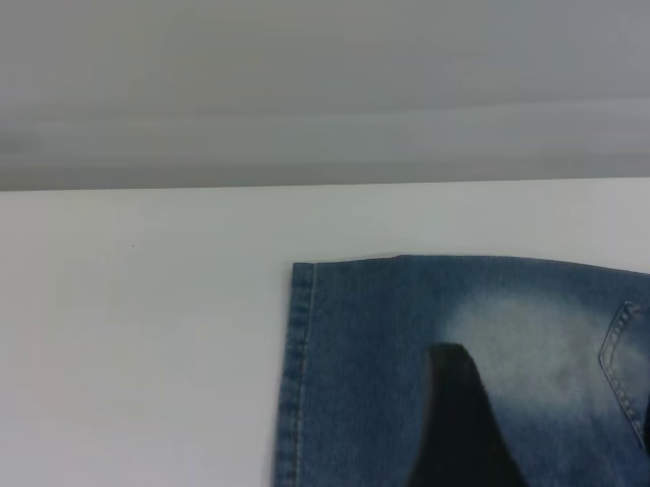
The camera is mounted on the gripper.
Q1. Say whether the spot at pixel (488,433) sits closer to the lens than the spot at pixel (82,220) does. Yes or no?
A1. yes

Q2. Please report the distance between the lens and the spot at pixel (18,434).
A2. about 41.0 centimetres

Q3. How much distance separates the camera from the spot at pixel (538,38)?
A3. about 49.1 centimetres

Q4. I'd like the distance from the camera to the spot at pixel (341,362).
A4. about 46.1 centimetres

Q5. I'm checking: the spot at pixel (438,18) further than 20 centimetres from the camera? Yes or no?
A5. yes

